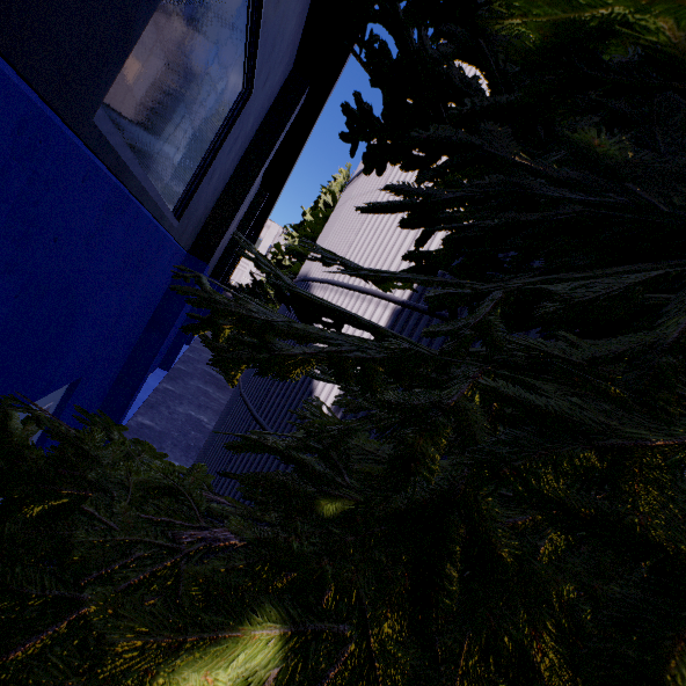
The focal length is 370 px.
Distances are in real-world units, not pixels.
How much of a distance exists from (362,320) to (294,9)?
6.48 m

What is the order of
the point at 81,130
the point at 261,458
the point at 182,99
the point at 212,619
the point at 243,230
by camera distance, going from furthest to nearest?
the point at 243,230
the point at 261,458
the point at 182,99
the point at 81,130
the point at 212,619

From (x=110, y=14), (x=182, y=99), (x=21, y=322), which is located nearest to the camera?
(x=110, y=14)

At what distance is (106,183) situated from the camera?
3.12m

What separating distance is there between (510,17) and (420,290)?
5.02 metres

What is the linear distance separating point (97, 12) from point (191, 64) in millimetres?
2103

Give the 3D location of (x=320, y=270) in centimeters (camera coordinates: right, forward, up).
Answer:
(-47, 835, 161)

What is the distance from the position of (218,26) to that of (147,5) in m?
1.95

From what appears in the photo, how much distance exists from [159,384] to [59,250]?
14220 mm

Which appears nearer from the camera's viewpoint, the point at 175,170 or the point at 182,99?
the point at 182,99

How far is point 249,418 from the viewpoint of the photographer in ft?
25.2

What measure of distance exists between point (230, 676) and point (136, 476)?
3.20 feet

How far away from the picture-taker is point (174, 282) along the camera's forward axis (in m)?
8.64

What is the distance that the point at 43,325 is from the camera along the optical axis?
135 inches

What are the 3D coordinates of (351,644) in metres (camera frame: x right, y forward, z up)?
(0.04, 1.32, -1.10)

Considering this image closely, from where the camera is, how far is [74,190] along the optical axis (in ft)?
8.96

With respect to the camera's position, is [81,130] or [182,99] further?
[182,99]

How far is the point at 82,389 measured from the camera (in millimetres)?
6130

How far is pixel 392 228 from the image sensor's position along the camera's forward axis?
681cm

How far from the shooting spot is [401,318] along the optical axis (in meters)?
5.85

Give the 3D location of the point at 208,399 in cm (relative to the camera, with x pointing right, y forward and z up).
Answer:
(-621, 1738, -264)

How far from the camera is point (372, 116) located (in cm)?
269

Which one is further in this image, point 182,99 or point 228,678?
point 182,99
